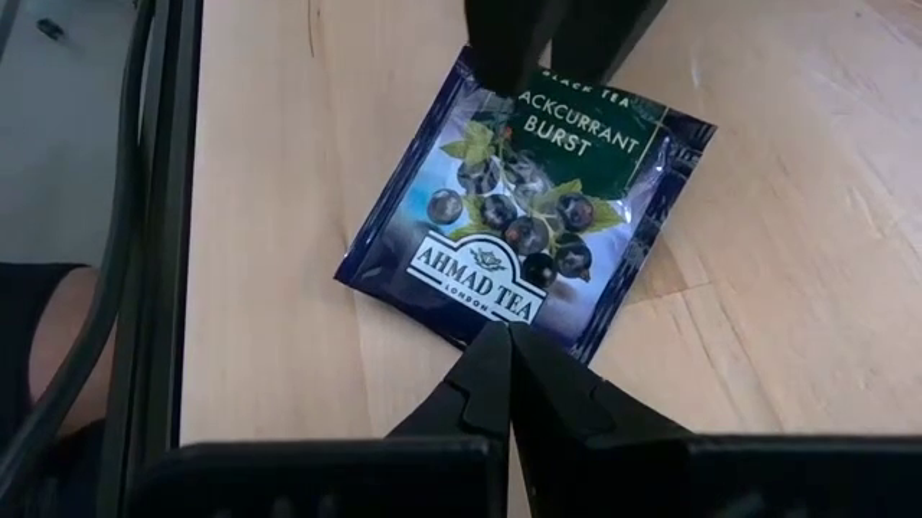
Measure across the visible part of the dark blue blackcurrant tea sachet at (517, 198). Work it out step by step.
True size ~ 5.6 cm
Opposite edges: (412, 142), (640, 265)
Size in the image = sqrt((640 - 412)**2 + (265 - 142)**2) = 259 px
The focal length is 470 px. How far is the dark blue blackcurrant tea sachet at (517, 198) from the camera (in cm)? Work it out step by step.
Distance from the camera = focal length * true size / size in the image = 470 * 5.6 / 259 = 10.2 cm
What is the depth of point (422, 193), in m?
0.102
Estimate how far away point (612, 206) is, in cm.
9.9
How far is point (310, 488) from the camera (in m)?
0.036
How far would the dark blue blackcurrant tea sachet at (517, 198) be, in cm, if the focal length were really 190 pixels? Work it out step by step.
Distance from the camera = focal length * true size / size in the image = 190 * 5.6 / 259 = 4.1 cm
